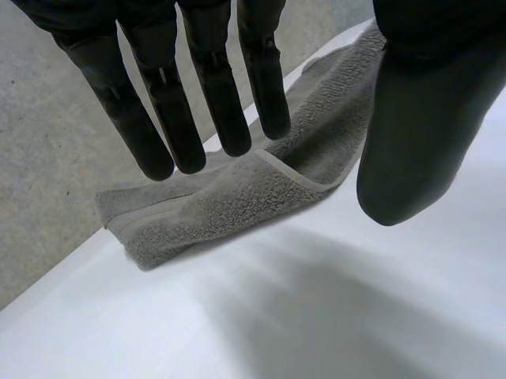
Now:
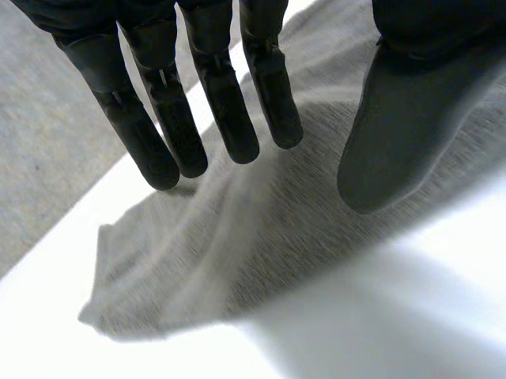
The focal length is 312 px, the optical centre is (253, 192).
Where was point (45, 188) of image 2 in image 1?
[72, 212]
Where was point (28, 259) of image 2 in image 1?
[45, 279]
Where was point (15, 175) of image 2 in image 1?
[47, 198]
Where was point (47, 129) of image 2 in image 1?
[82, 159]
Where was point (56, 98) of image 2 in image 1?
[95, 131]
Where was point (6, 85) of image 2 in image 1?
[54, 118]
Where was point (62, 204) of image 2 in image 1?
[85, 230]
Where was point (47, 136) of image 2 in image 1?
[81, 165]
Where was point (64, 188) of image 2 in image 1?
[89, 214]
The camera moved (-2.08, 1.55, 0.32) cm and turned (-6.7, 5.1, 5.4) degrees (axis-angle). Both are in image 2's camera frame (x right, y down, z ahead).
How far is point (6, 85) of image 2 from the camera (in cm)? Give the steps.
In image 1: (54, 118)
Lens distortion: small
With the camera's turn undone = (54, 118) rotated by (6.7, -5.1, -5.4) degrees = (-4, 95)
Disparity in x = -4 − 6 = -10 px
Pixels from centre = -4 − 253 = -257 px
Depth = (focal length × move right − pixels from centre × move ahead) ÷ disparity = (312 × (-2.08) − (-257) × 0.32) ÷ (-10) = (-648.96 − (-82.24)) ÷ (-10) = -566.72 ÷ (-10) = 56.7 cm
